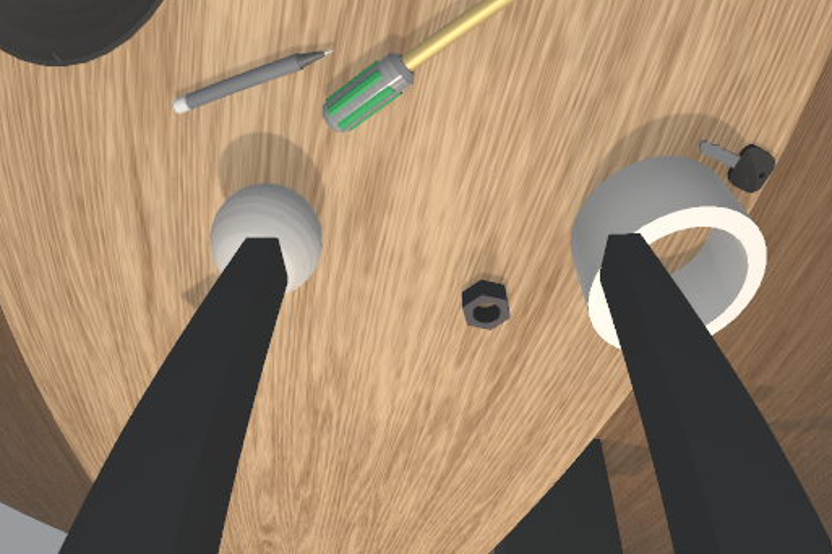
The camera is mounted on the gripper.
The along-axis distance from the fingertips to point (156,203) works out to 14.5 cm.
Along the camera's viewing axis, the ball is 22.8 cm out.
The fingertips would come level with the pen seen at (247,80) after a forward move of 13.9 cm.
In the photo, the pen seen at (247,80) is found to the left of the gripper.
